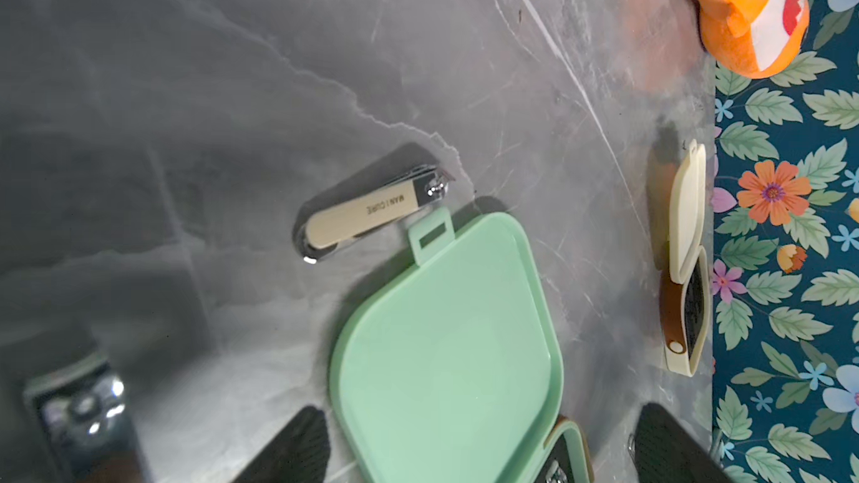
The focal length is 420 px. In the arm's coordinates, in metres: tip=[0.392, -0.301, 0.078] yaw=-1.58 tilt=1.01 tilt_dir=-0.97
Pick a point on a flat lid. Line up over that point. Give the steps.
Flat lid: pixel (450, 362)
Going straight down, the gripper lands at: (342, 366)
Offset right in the picture ≈ 0.050 m
Offset up in the picture ≈ -0.014 m
Picture right, in the arm's axes = (cos(yaw), sin(yaw)) = (cos(-1.58), sin(-1.58)) = (-0.009, -1.000)
Picture up, in the arm's axes = (-sin(yaw), cos(yaw)) = (1.000, -0.009)
Move = offset right × picture right + offset up × picture up = 0.050 × (-0.009, -1.000) + (-0.014) × (1.000, -0.009) = (-0.014, -0.050) m
New position = tip + move = (0.392, -0.301) + (-0.014, -0.050) = (0.378, -0.351) m
Length of the move = √((-0.014)² + (-0.050)²) = 0.052 m
Lined up to begin with (within 0.02 m)? 0.052 ≥ 0.02, so no
